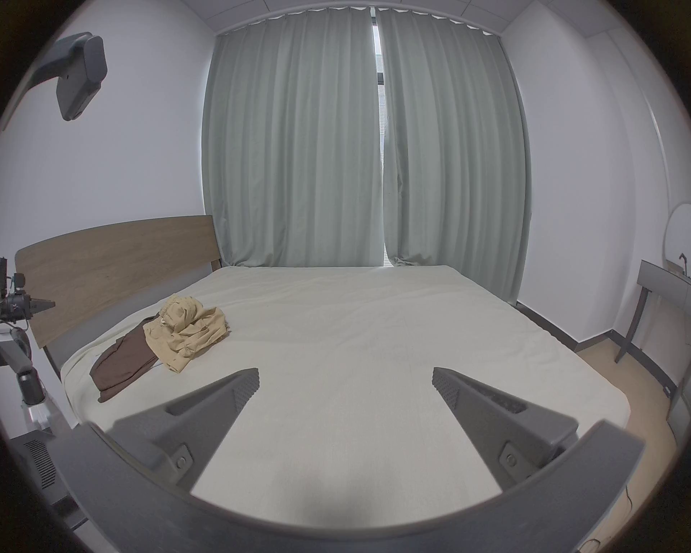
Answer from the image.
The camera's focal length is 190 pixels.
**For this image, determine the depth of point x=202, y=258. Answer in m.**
1.264

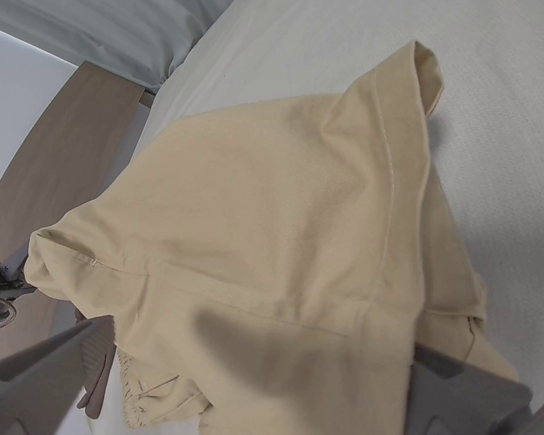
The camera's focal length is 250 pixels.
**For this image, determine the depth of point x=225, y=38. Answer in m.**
0.576

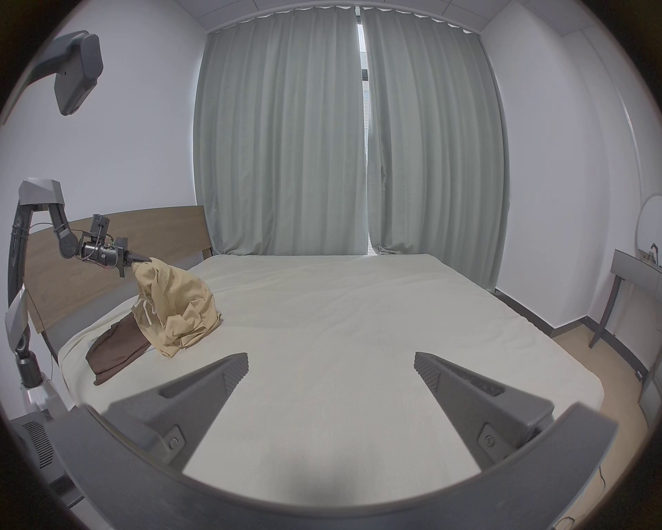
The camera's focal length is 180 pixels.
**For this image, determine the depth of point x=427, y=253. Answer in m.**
1.454

